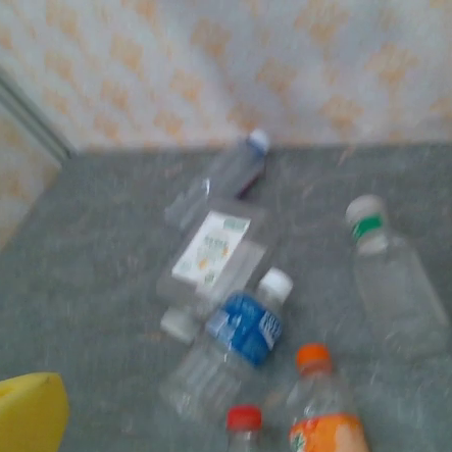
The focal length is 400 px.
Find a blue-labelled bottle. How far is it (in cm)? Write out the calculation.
Location: (239, 331)
Edges: (182, 414), (285, 274)
Span in the image = sqrt((285 - 182)**2 + (414 - 274)**2) = 174 px
True span ~ 16.2 cm
Distance = focal length * true span / span in the image = 400 * 16.2 / 174 = 37.2 cm
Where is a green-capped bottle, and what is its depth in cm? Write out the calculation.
Location: (391, 277)
Edges: (351, 203), (424, 354)
Span in the image = sqrt((424 - 351)**2 + (354 - 203)**2) = 168 px
True span ~ 16.4 cm
Distance = focal length * true span / span in the image = 400 * 16.4 / 168 = 39.0 cm
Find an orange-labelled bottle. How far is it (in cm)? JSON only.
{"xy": [330, 434], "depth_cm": 29.6}
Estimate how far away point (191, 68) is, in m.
0.543
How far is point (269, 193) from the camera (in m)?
0.533
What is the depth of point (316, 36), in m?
0.448
